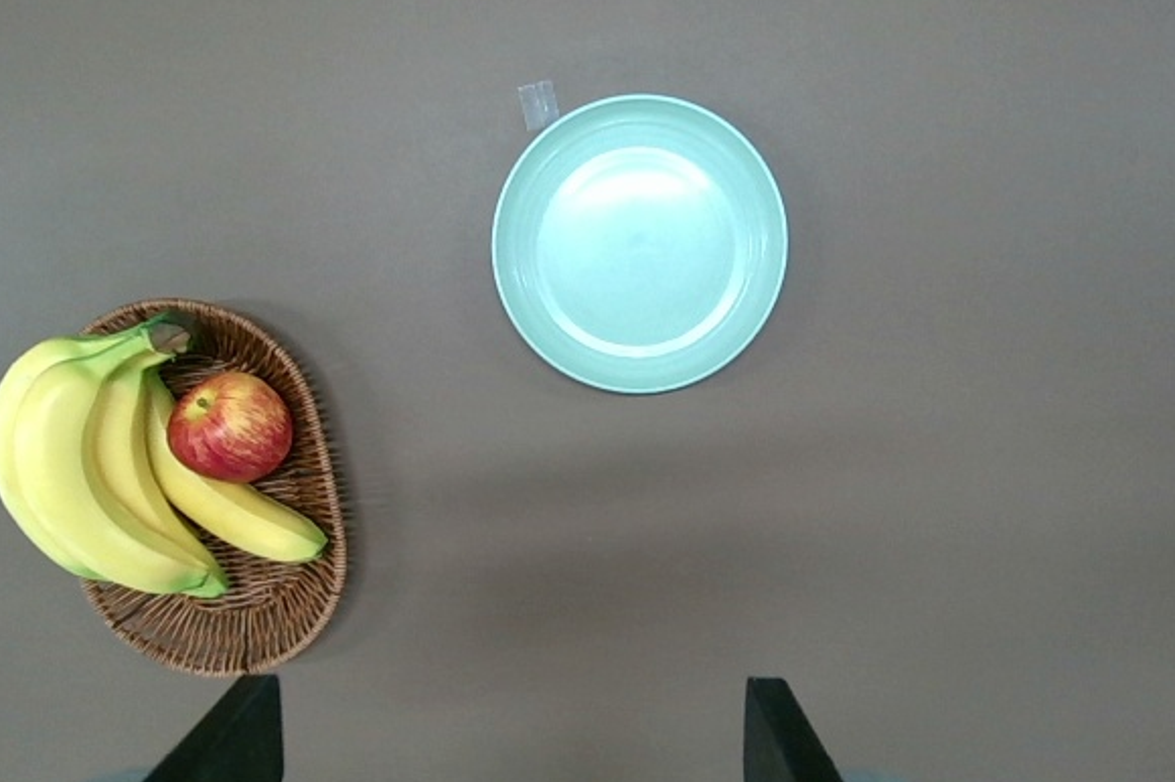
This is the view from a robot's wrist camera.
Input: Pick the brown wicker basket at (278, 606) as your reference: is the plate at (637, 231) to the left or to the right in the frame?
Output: right
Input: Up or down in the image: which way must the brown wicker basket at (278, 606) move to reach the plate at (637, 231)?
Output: up
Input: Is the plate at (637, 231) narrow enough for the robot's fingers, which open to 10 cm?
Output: No
